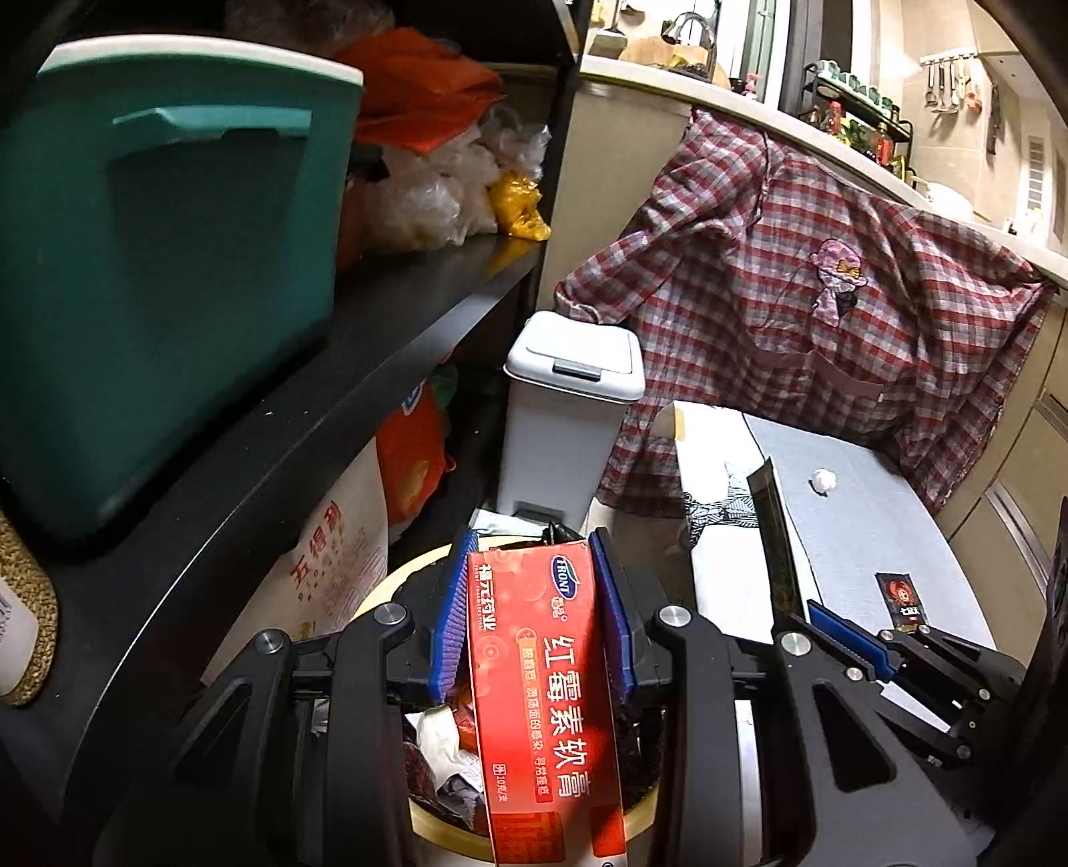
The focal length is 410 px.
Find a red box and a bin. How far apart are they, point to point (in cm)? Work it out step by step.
Red box: at (543, 705), depth ~ 8.4 cm
Bin: at (576, 374), depth ~ 53.1 cm
Difference in the image plane ~ 15.3 cm
Depth difference = 53.1 - 8.4 = 44.7 cm
Distance = sqrt(difference in the image plane**2 + depth difference**2) = sqrt(15.3**2 + 44.7**2) = 47.2 cm
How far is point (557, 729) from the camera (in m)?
0.081
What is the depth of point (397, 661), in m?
0.067
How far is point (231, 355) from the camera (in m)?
0.139
